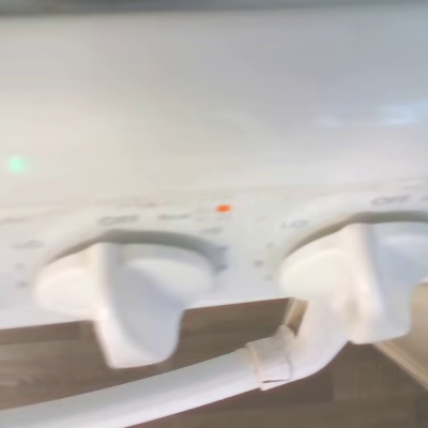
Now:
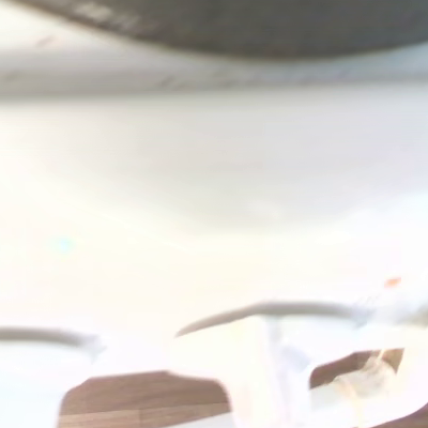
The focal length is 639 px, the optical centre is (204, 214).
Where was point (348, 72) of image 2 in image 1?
[146, 10]
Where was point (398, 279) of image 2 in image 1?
[226, 206]
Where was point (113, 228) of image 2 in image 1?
out of view
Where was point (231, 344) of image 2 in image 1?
[82, 269]
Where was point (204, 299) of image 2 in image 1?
[52, 225]
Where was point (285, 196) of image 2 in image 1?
[85, 112]
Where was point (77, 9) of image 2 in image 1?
out of view
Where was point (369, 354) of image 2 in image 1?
[277, 321]
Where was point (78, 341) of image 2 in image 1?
out of view
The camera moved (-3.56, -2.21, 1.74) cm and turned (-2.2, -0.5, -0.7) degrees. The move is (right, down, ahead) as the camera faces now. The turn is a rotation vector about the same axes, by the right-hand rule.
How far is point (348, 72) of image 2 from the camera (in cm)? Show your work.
Match in image 1: (146, 10)
Lens distortion: small
With the camera's turn undone = (146, 10) rotated by (2.2, 0.5, 0.7) degrees = (154, -18)
Shift in x = 154 - 348 = -194 px
Pixels from centre = 154 - 204 = -50 px
Depth = (focal length * move right - pixels from centre * move ahead) / shift = (639 * (-3.56) - (-50) * 1.74) / (-194) = (-2274.84 - (-87)) / (-194) = -2187.84 / (-194) = 11.3 cm
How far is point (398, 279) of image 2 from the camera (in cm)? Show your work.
Match in image 1: (226, 206)
Lens distortion: small
With the camera's turn undone = (226, 206) rotated by (2.2, 0.5, 0.7) degrees = (232, 182)
Shift in x = 232 - 398 = -166 px
Pixels from centre = 232 - 204 = 28 px
Depth = (focal length * move right - pixels from centre * move ahead) / shift = (639 * (-3.56) - 28 * 1.74) / (-166) = (-2274.84 - 48.72) / (-166) = -2323.56 / (-166) = 14.0 cm
